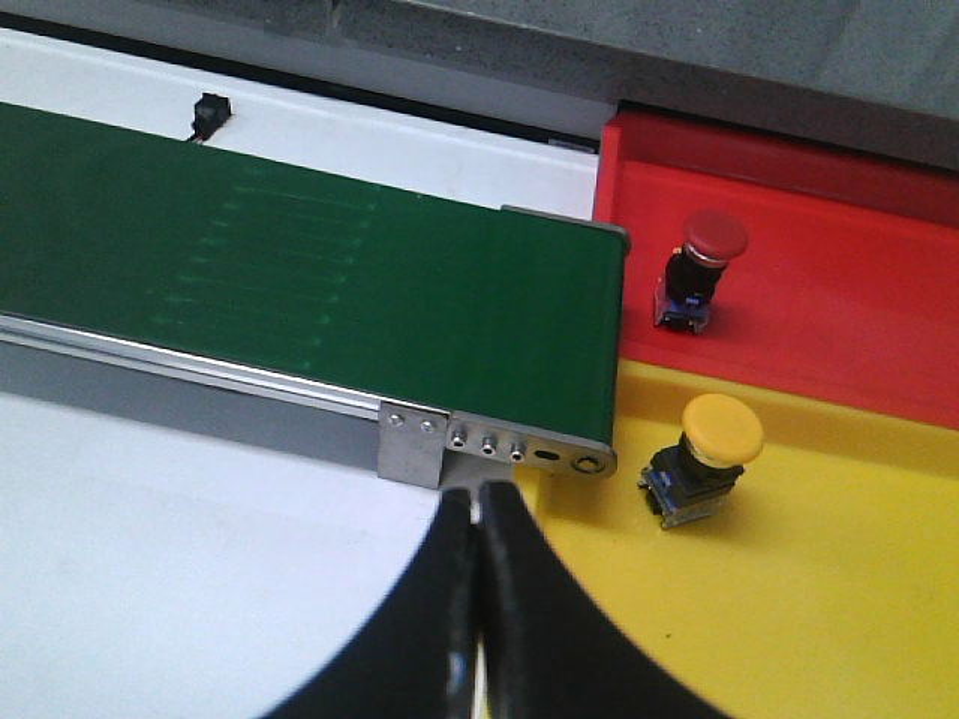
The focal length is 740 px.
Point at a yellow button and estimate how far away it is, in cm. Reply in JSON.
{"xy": [724, 430], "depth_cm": 34.4}
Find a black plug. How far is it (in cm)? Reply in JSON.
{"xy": [212, 111], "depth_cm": 55.8}
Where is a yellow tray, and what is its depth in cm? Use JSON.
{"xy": [800, 602], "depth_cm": 37.4}
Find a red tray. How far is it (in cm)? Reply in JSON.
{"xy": [836, 307], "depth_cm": 51.2}
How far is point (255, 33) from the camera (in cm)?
58.0
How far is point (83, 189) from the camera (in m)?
0.406
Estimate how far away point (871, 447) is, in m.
0.426
